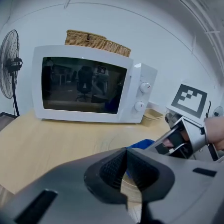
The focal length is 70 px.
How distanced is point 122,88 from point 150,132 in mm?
225

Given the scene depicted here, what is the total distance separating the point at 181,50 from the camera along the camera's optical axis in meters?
0.848

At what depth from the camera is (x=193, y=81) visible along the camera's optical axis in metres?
1.139

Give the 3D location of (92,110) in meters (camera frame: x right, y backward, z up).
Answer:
(-0.069, -0.263, 0.007)

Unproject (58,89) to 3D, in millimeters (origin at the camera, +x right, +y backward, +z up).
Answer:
(-170, -213, 68)

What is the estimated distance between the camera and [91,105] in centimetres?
25.6

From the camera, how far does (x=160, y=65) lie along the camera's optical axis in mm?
994

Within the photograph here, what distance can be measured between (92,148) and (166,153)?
177mm

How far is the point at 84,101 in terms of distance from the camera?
0.246m

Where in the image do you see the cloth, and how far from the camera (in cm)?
(141, 144), 14.3 cm

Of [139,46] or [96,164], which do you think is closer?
[96,164]

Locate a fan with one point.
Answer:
[11, 65]

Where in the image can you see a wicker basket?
(98, 40)

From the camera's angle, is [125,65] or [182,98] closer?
[182,98]

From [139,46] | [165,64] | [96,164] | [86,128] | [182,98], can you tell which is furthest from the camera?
[165,64]

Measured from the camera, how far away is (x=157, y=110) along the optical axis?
0.434 meters

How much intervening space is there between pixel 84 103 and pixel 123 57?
0.192 m

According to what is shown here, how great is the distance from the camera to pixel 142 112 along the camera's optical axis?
0.300 m

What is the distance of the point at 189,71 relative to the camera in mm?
1030

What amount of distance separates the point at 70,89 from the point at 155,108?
0.471 meters
